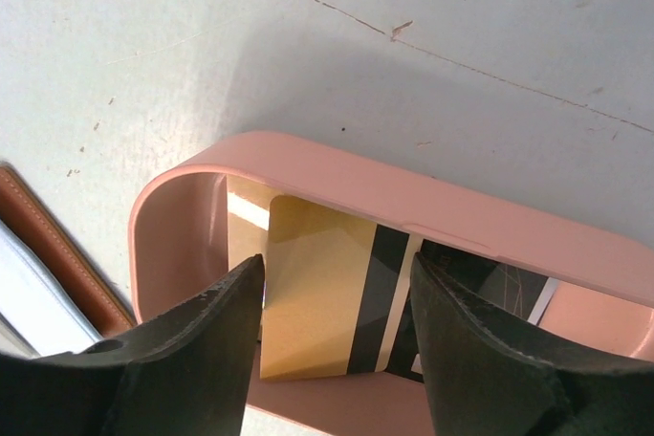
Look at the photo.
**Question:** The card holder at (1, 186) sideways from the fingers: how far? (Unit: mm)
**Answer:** left: 159 millimetres

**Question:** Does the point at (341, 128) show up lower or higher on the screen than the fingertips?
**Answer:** higher

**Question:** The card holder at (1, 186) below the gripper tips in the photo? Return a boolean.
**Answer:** false

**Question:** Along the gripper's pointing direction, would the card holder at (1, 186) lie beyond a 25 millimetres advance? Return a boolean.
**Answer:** true

